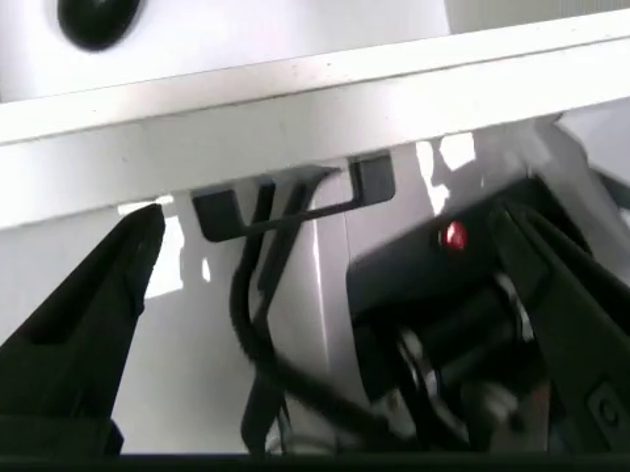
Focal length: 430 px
How far back from the lens is the spot at pixel (578, 218)? Around 52.6 cm
Distance between the spot at pixel (460, 307) and the spot at pixel (398, 299) please Around 9.0 cm
distance from camera to the spot at pixel (593, 172)? Around 55.0 cm
Find the distance between the spot at pixel (460, 307) and the camera. Around 52.6 cm
From the camera, how far is the spot at pixel (469, 255)? Around 50.0 cm
Depth to the spot at pixel (432, 390), please. Around 52.5 cm
Does the spot at pixel (398, 299) appear closer to the camera than the spot at pixel (622, 168) in this picture? Yes
Distance, the spot at pixel (578, 218) to the spot at pixel (622, 168)? Around 15.5 cm
